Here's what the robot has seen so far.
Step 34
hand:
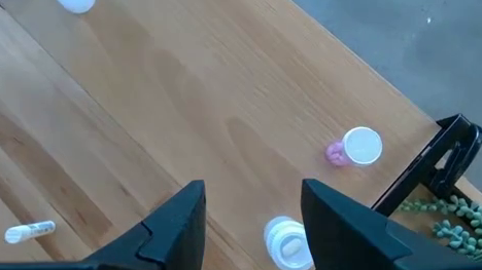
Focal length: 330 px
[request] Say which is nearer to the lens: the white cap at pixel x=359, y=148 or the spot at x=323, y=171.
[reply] The white cap at pixel x=359, y=148
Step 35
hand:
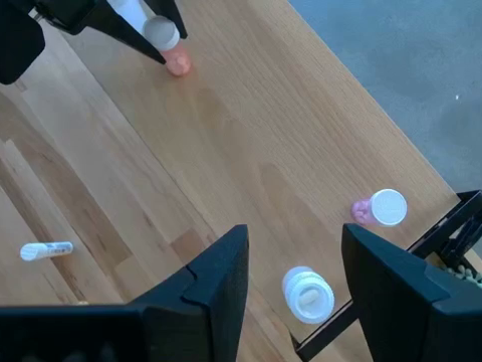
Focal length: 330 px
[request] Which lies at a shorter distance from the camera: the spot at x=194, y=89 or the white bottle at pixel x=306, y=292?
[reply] The white bottle at pixel x=306, y=292
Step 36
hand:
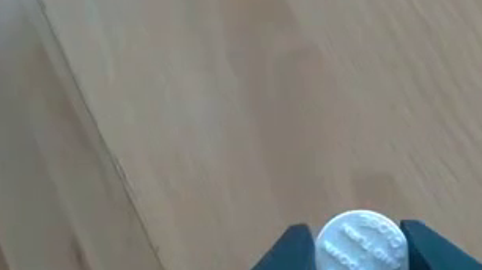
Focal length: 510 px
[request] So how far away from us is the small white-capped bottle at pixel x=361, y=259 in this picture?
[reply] Approx. 0.092 m
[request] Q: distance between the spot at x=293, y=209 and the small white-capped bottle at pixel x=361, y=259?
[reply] Approx. 0.076 m
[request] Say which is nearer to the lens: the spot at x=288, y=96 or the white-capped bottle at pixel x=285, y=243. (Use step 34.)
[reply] The white-capped bottle at pixel x=285, y=243
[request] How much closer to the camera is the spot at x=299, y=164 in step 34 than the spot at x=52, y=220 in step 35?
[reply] 0.158 m
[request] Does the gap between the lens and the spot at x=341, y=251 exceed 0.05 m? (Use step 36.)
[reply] Yes
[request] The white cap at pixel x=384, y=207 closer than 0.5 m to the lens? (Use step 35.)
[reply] Yes
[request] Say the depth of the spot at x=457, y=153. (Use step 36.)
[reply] Approx. 0.166 m
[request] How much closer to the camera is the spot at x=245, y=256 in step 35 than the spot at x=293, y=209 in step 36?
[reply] 0.075 m
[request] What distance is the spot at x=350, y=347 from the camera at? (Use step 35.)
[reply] Approx. 0.410 m
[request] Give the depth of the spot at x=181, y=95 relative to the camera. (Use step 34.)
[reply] Approx. 0.303 m
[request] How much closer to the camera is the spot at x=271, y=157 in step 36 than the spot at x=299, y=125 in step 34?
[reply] 0.124 m
